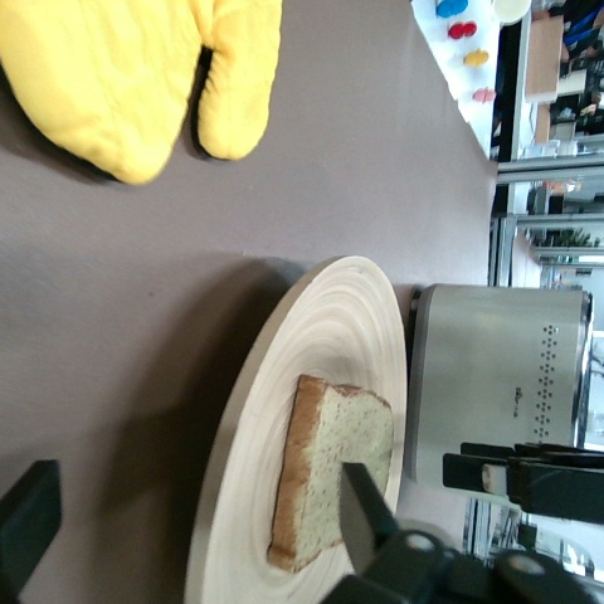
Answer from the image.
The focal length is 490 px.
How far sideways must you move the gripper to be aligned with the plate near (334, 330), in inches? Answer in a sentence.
Measured left/right from the fingertips, the plate near (334, 330) sits 2.8 inches right.
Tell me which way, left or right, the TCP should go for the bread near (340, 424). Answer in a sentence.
Horizontally, the bread near (340, 424) is offset from the gripper to the right.
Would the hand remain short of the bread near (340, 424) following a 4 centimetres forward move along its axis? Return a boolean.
true
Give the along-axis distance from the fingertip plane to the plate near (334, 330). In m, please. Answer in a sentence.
In the pointing direction, the distance still to close between the jaws and the plate near (334, 330) is 0.129 metres.
